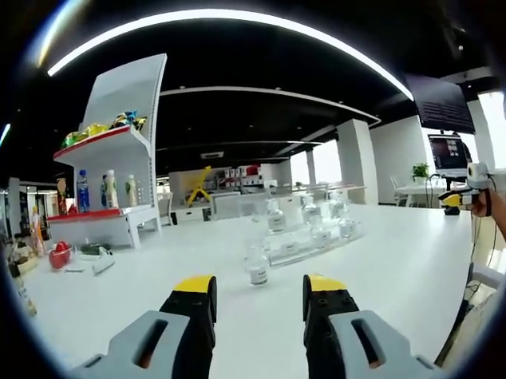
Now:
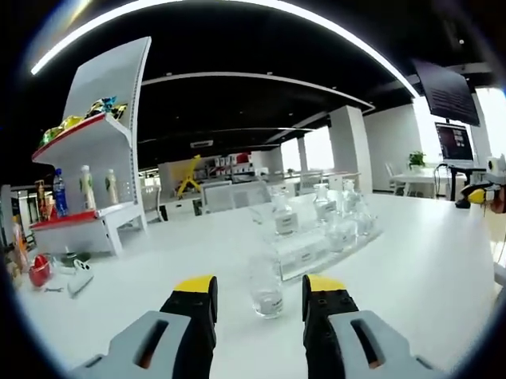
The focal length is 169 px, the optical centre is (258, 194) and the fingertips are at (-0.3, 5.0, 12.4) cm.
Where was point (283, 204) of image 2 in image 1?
[276, 208]
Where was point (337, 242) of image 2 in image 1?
[318, 240]
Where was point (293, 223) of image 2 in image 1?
[282, 222]
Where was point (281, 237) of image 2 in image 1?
[272, 233]
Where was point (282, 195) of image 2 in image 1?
[274, 201]
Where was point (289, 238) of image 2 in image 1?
[278, 234]
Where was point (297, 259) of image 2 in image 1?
[283, 250]
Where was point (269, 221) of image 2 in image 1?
[263, 220]
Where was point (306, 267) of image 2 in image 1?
[291, 257]
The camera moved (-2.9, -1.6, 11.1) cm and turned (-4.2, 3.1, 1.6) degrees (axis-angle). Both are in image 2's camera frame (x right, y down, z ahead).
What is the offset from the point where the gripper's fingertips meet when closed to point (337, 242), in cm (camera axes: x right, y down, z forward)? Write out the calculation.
In image 1: (318, 240)
Lens distortion: too large to triangulate
Estimated depth ≈ 32.1 cm
Right of the camera ≈ 16.9 cm
Down from the camera ≈ 10.4 cm
Offset = (right, down, depth) − fingertips = (16.9, 10.4, 32.1) − (-0.3, 5.0, 12.4) = (17.2, 5.4, 19.7) cm
Would the fingertips close on that exact spot? no
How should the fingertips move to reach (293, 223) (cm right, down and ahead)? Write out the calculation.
In image 1: (282, 222)
Lens distortion: small
Without the rotation = (282, 222) rotated by (4.2, -3.1, -1.6) degrees = (273, 209)
Shift in x = 273 − 293 = -20 px
Pixels from centre = 273 − 258 = 15 px
Depth = (focal length × move right − pixels from centre × move ahead) ÷ shift = (169 × (-2.9) − 15 × 11.1) ÷ (-20) = (-490.1 − 166.5) ÷ (-20) = -656.6 ÷ (-20) = 32.8 cm
Right of the camera ≈ 6.9 cm
Down from the camera ≈ 5.8 cm
Offset = (right, down, depth) − fingertips = (6.9, 5.8, 32.8) − (-0.3, 5.0, 12.4) = (7.2, 0.8, 20.4) cm
Would the fingertips close on that exact spot? no
